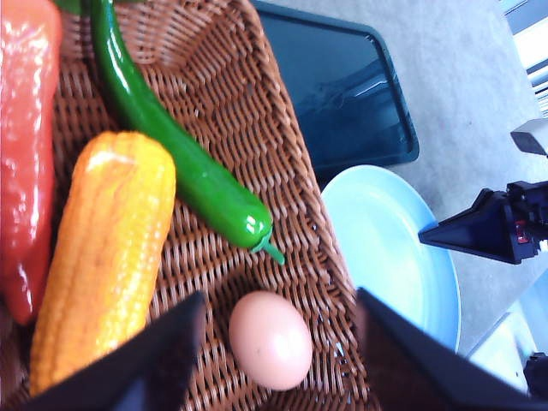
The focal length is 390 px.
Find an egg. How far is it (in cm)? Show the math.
Location: (270, 341)
Edge pixels: (248, 293), (292, 388)
Size in pixels = sqrt((292 - 248)^2 + (388 - 293)^2) = 105 px
Actual size ≈ 5.7 cm
Depth = focal length * actual size / size in pixels = 390 * 5.7 / 105 = 21.2 cm
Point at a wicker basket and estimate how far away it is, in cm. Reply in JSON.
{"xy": [258, 128], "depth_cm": 25.2}
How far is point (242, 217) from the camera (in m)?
0.224
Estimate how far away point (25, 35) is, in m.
0.157
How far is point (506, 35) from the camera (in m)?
0.827
